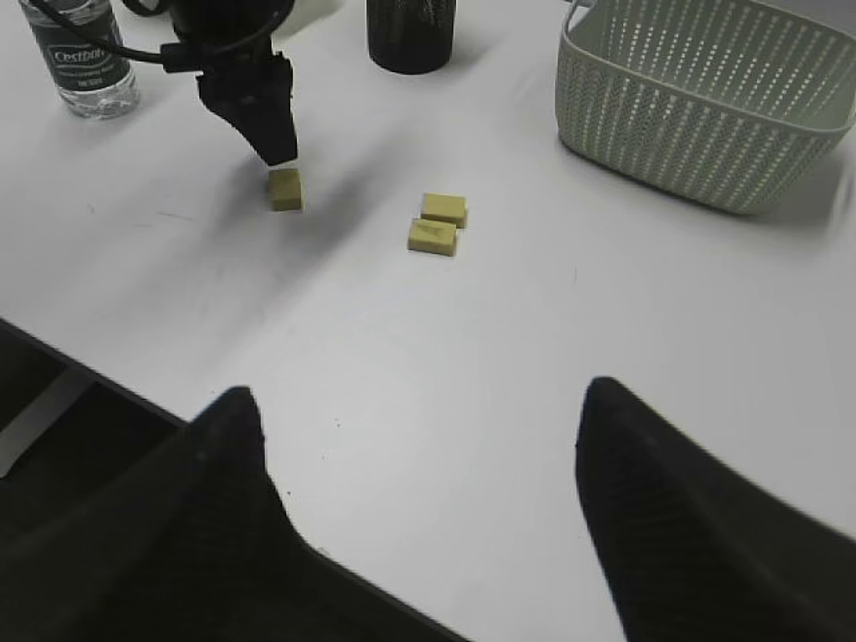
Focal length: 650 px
* **gripper approach distance the yellow eraser at [432, 237]:** 32 centimeters
* **the yellow eraser at [432, 237] left-right relation to gripper:** right
